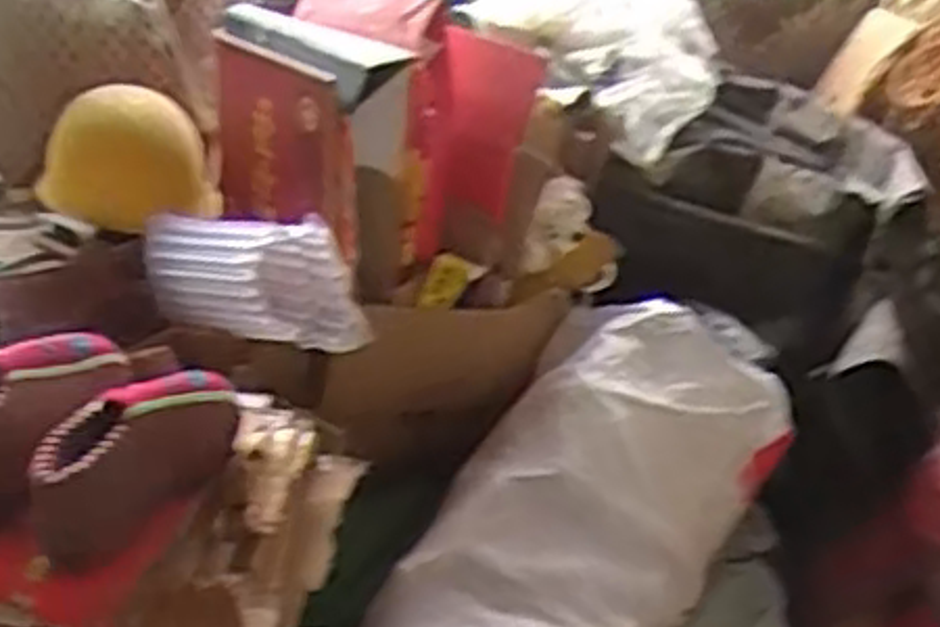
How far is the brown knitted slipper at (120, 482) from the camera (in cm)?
119.8
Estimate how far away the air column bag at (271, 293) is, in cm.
144.4
